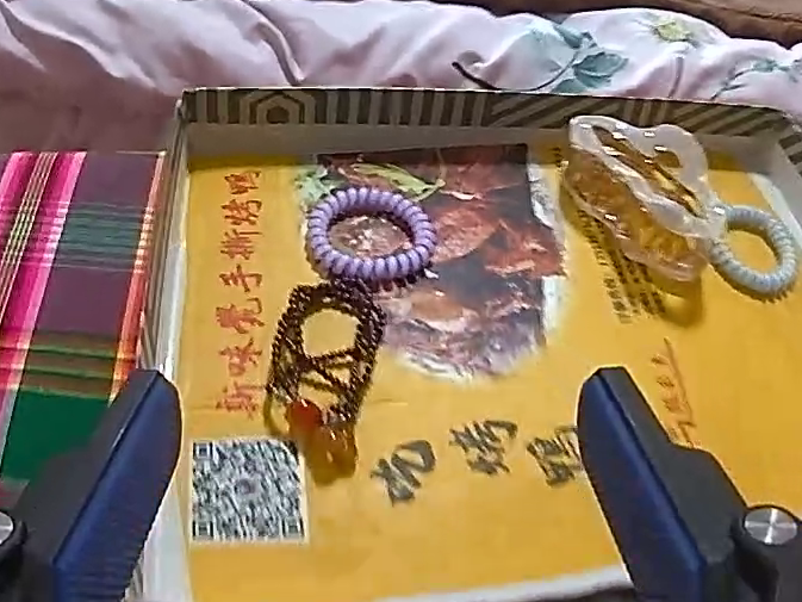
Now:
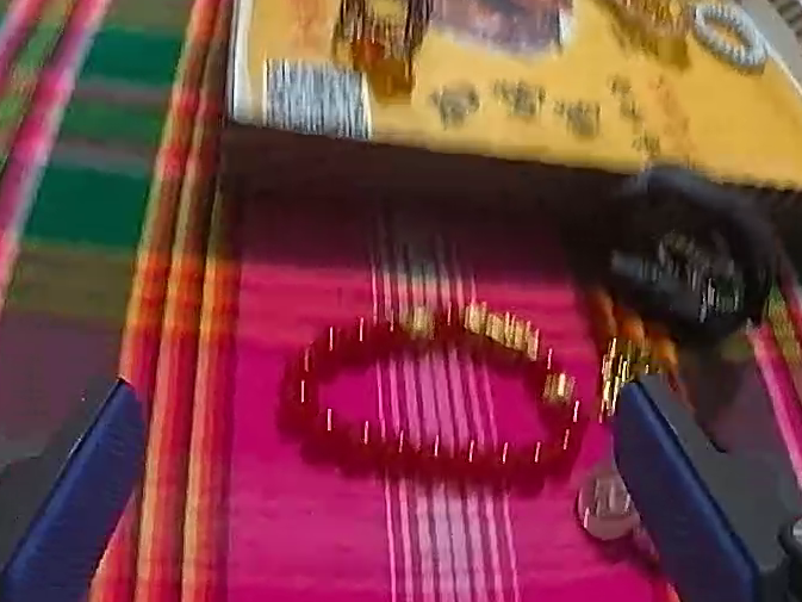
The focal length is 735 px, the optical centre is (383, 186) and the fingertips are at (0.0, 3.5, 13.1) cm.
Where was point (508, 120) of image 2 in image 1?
[468, 482]
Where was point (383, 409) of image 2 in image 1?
out of view
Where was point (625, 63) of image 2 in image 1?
[621, 339]
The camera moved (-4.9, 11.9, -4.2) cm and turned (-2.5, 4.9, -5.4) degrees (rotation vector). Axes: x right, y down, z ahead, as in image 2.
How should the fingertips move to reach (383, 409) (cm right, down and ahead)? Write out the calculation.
Match in image 1: out of view, so can't triangulate
Estimated depth ≈ 19.2 cm
Right of the camera ≈ 0.0 cm
Down from the camera ≈ 6.0 cm
From the fingertips = (right, down, depth) - fingertips = (0.0, 6.0, 19.2) - (0.0, 3.5, 13.1) = (0.0, 2.5, 6.1) cm
Would the fingertips close on that exact spot? no
